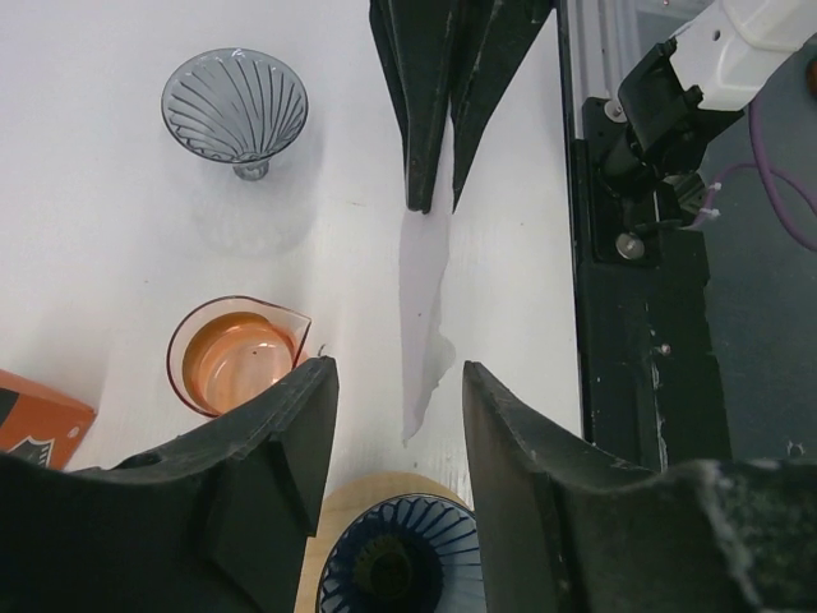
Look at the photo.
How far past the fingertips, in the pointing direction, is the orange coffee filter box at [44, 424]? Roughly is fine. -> 6 cm
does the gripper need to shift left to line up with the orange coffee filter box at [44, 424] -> yes
